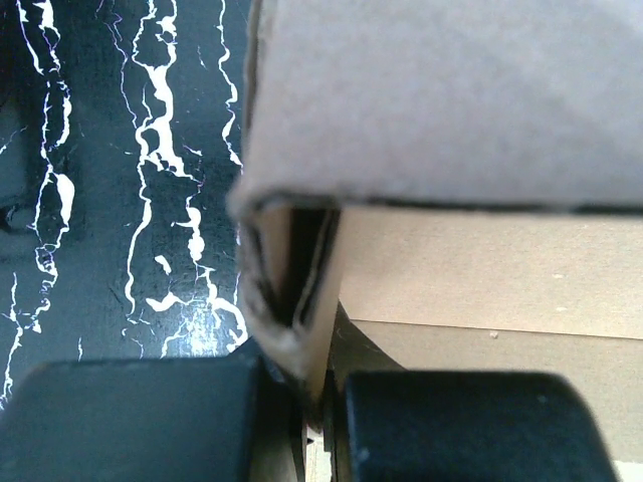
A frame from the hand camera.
- Euclidean distance the surface at x=187, y=264 to the surface at x=140, y=271: 2.5 centimetres
- Euclidean the surface at x=518, y=292–the surface at x=608, y=356: 6.6 centimetres
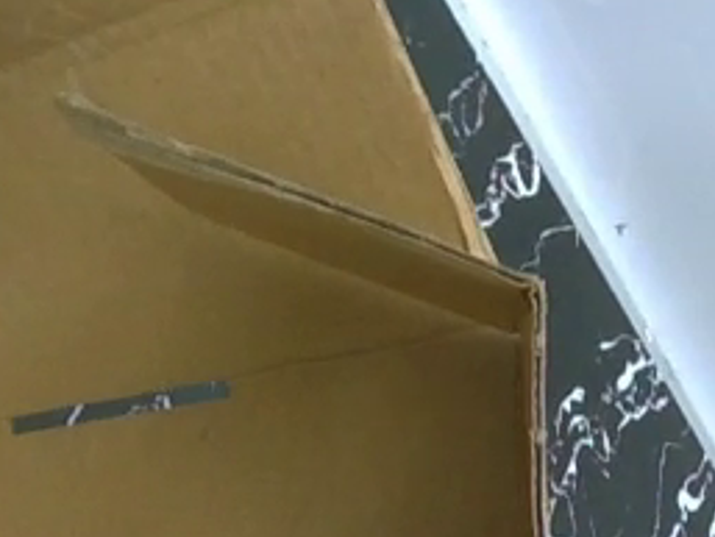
- Euclidean distance the surface at x=98, y=363 to the surface at x=193, y=390: 2.4 centimetres
- Euclidean the surface at x=279, y=287–the surface at x=504, y=418: 5.3 centimetres
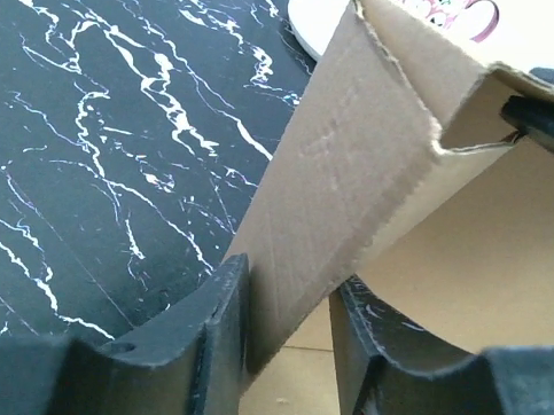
- Euclidean distance the surface at x=224, y=162 to the surface at x=168, y=4: 20.5 centimetres
- Euclidean the surface at x=249, y=79–the surface at x=273, y=94: 2.5 centimetres
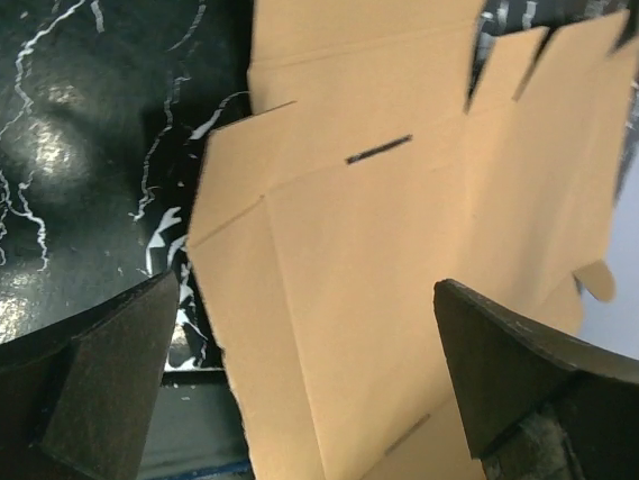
- Euclidean distance the surface at x=197, y=142 to the surface at x=547, y=0: 33.9 centimetres
- Euclidean the surface at x=156, y=57–the surface at x=119, y=385: 13.4 centimetres
